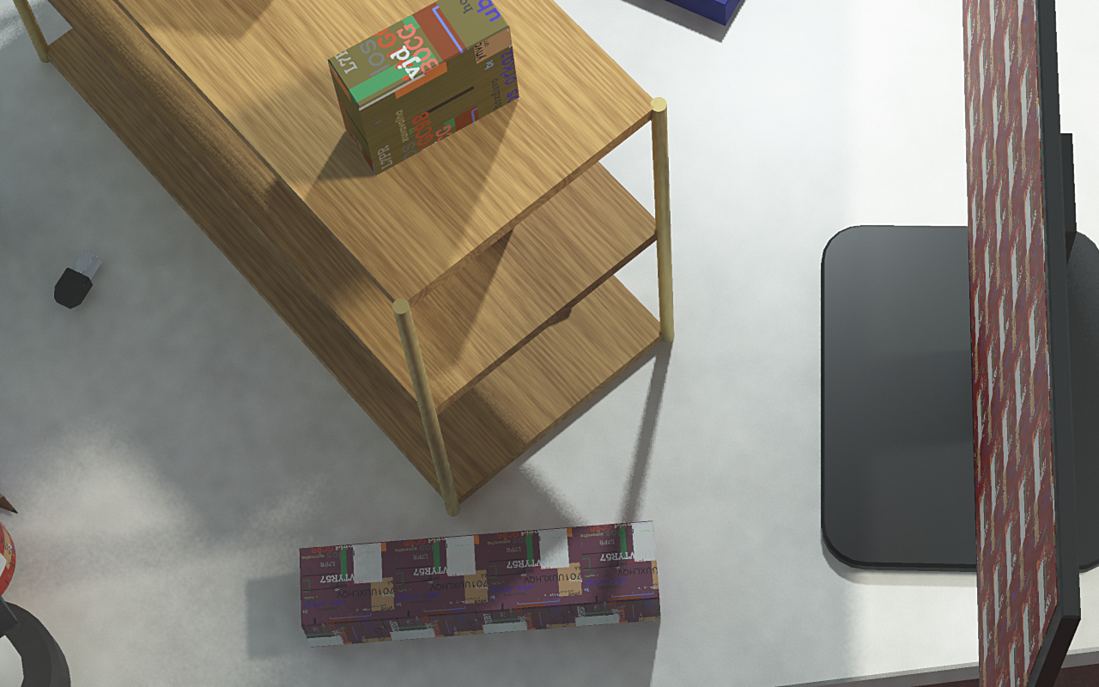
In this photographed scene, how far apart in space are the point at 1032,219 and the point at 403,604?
18.75 inches

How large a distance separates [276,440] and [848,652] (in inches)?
14.30

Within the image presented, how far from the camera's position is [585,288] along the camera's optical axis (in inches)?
57.17

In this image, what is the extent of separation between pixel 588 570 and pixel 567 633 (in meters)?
0.049

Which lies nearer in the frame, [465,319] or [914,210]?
[465,319]

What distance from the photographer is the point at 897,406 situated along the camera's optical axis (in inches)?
61.55

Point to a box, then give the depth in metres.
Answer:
(479,584), 1.501 metres

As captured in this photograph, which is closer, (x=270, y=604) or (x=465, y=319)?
(x=465, y=319)

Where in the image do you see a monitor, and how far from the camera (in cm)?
[1017,367], 124.2 cm

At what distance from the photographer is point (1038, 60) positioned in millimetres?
1181

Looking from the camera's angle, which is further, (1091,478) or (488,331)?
(1091,478)

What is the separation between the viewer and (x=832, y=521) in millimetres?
1537

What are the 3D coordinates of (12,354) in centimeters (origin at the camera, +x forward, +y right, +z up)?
(162.1, -32.9, -0.7)

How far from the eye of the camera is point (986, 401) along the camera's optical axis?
1.393m

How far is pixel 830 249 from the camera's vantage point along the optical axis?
160.7cm

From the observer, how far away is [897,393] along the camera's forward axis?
156.7cm

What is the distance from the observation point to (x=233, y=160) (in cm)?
149.7

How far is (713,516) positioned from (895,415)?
4.85 inches

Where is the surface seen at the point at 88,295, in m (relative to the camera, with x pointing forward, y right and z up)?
(1.634, -0.285, 0.029)
